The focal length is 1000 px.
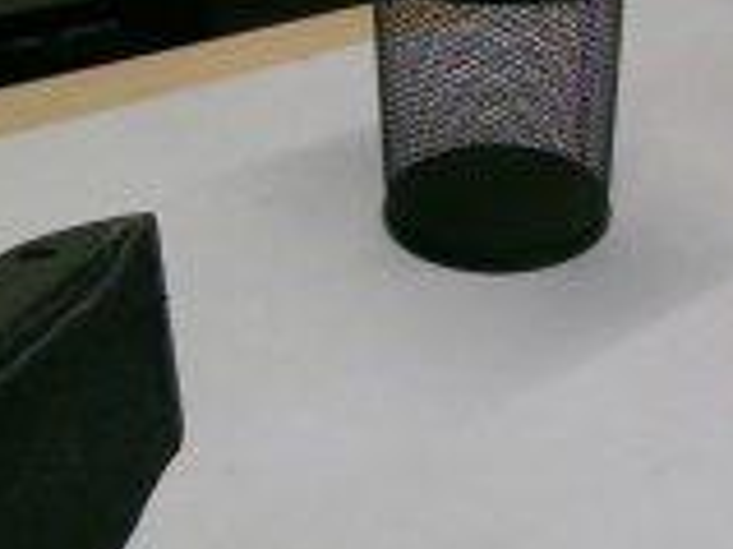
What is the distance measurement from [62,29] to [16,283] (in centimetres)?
211.1

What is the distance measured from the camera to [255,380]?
0.30 metres

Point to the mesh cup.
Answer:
(500,85)

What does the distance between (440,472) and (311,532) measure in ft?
0.12

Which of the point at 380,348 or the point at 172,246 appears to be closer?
the point at 380,348

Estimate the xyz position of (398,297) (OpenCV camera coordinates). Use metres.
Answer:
(0.012, 0.007, 0.330)

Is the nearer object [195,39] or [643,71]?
[643,71]

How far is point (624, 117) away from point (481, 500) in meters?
0.23

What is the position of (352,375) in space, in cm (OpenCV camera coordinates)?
(-0.3, 2.9, 30.0)

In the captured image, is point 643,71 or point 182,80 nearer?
point 643,71

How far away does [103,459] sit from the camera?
86mm

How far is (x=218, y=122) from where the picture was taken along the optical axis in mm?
445

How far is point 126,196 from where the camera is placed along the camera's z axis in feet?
1.30

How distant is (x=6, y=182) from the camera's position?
0.41 meters

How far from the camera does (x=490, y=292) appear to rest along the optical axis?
0.33 m

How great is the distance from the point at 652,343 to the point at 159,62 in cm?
34.6

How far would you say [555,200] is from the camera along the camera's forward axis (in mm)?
326

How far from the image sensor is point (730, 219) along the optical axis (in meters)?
0.36
